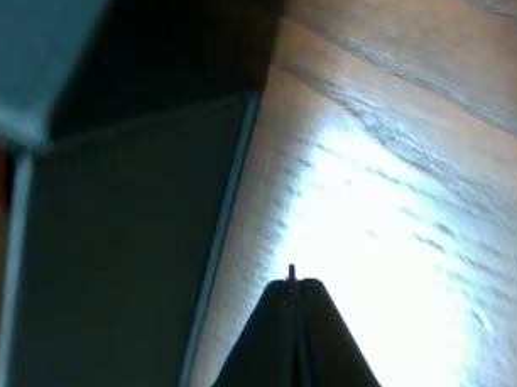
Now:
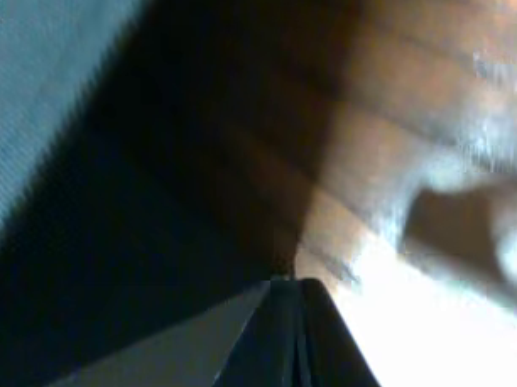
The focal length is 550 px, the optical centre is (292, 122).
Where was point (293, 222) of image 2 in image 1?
[264, 48]
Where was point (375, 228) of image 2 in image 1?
[329, 37]
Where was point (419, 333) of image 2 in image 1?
[366, 104]
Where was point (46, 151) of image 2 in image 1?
out of view
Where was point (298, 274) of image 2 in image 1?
[271, 89]
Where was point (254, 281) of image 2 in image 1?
[239, 96]
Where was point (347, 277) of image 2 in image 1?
[310, 80]
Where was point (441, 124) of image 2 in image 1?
out of view
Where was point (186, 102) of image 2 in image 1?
out of view
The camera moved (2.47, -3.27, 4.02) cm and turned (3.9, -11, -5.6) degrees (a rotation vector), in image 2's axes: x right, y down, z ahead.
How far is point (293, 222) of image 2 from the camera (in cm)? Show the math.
In image 1: (264, 48)
Lens distortion: small
Without the rotation = (264, 48) rotated by (-3.9, 11, 5.6) degrees = (375, 88)
Shift in y = 88 − 222 = -134 px
Pixels from centre = 88 − 122 = -34 px
Depth = (focal length × move down − pixels from centre × move ahead) / shift = (550 × (-3.27) − (-34) × 4.02) / (-134) = (-1798.5 − (-136.68)) / (-134) = -1661.82 / (-134) = 12.4 cm
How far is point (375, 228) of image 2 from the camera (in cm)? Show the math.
In image 1: (329, 37)
Lens distortion: small
Without the rotation = (329, 37) rotated by (-3.9, 11, 5.6) degrees = (444, 82)
Shift in y = 82 − 228 = -146 px
Pixels from centre = 82 − 122 = -40 px
Depth = (focal length × move down − pixels from centre × move ahead) / shift = (550 × (-3.27) − (-40) × 4.02) / (-146) = (-1798.5 − (-160.8)) / (-146) = -1637.7 / (-146) = 11.2 cm
